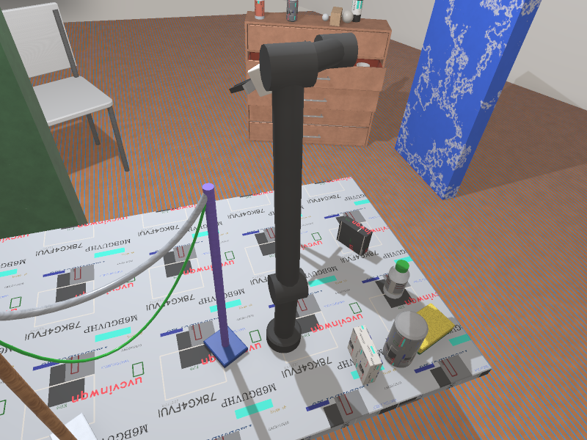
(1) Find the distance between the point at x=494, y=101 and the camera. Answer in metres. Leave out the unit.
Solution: 2.02
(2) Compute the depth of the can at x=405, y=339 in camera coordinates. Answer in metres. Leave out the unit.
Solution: 0.78
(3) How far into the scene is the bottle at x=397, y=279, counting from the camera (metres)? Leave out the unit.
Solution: 0.94
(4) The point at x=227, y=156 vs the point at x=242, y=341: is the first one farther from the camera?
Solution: yep
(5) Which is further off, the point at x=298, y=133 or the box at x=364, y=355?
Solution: box at x=364, y=355
